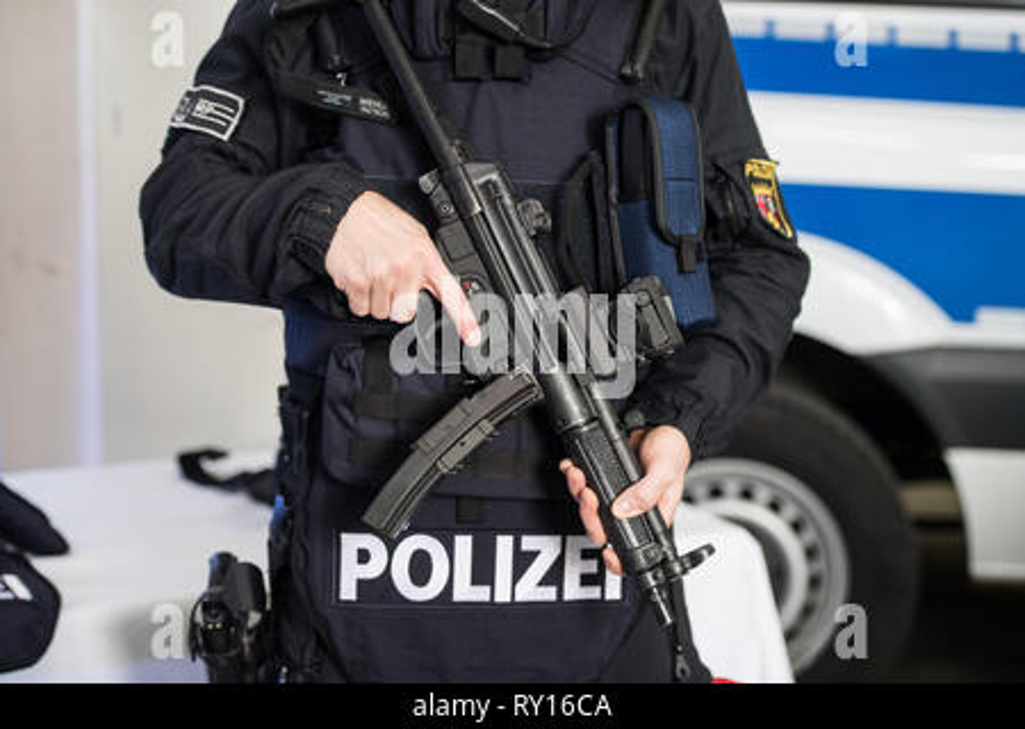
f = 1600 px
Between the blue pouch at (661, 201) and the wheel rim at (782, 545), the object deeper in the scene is the wheel rim.
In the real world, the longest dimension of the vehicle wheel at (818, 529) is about 0.57 m.
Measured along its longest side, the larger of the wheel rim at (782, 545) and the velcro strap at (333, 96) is the wheel rim.
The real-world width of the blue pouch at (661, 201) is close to 0.10 m.
